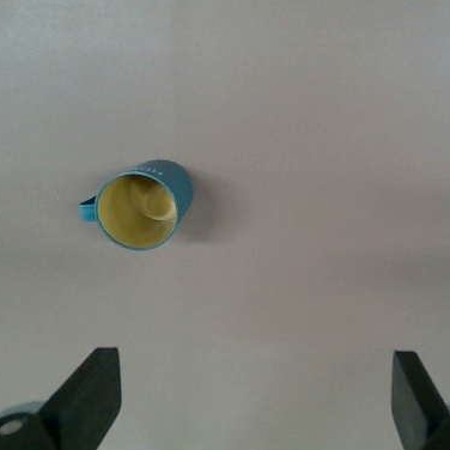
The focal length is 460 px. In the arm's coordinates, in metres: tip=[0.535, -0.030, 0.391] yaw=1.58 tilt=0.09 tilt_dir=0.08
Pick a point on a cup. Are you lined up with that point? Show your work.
Cup: at (140, 205)
Going straight down, the gripper lands at: (276, 177)
Offset right in the image ≈ -0.160 m
Offset up in the image ≈ -0.031 m
Image right, in the arm's axes = (cos(yaw), sin(yaw)) = (cos(1.58), sin(1.58)) = (-0.009, 1.000)
Image up, in the arm's axes = (-sin(yaw), cos(yaw)) = (-1.000, -0.009)
Move = offset right × image right + offset up × image up = -0.160 × (-0.009, 1.000) + (-0.031) × (-1.000, -0.009) = (0.032, -0.160) m
Target = tip + move = (0.535, -0.030) + (0.032, -0.160) = (0.567, -0.190) m
Distance to move = √(0.032² + (-0.160)²) = 0.163 m
Lined up (within 0.02 m)? 0.163 ≥ 0.02, so no
